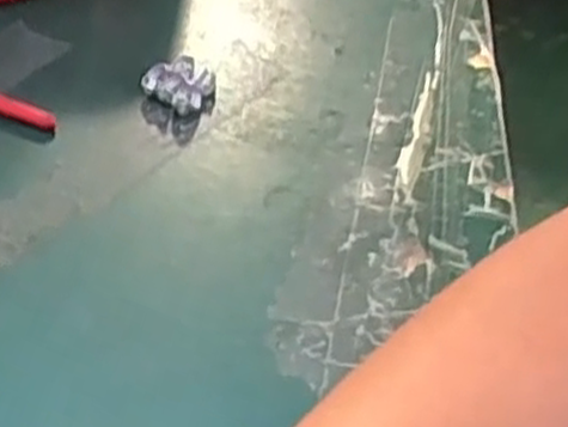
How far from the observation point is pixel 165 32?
0.534 meters

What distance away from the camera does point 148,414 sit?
13.72 inches

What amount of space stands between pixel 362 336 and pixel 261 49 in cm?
20.5

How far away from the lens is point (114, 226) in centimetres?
41.5

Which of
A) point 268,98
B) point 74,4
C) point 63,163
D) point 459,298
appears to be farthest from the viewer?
point 74,4

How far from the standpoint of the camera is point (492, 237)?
42.8 centimetres

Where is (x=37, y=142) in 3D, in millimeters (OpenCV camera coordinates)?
(-120, -34, 457)

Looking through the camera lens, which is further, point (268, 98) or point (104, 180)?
point (268, 98)

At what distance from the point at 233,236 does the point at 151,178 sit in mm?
51

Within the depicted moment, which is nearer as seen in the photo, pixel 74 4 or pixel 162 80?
pixel 162 80

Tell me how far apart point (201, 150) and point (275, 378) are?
0.447 ft

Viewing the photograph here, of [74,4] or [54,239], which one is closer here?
[54,239]

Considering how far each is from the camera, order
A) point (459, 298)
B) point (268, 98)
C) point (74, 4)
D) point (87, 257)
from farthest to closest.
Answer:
1. point (74, 4)
2. point (268, 98)
3. point (87, 257)
4. point (459, 298)

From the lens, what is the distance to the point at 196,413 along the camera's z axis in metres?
0.349

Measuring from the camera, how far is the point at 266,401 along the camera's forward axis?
355mm

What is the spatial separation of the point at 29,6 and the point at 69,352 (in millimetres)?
252

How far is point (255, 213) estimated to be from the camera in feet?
1.399

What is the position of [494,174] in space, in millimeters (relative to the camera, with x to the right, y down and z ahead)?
(101, -19, 462)

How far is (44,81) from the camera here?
48.6 centimetres

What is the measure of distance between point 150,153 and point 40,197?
56mm

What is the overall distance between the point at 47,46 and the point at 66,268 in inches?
6.71

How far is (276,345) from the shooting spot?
375 mm

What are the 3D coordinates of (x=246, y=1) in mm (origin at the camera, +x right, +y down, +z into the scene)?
(-22, -125, 555)
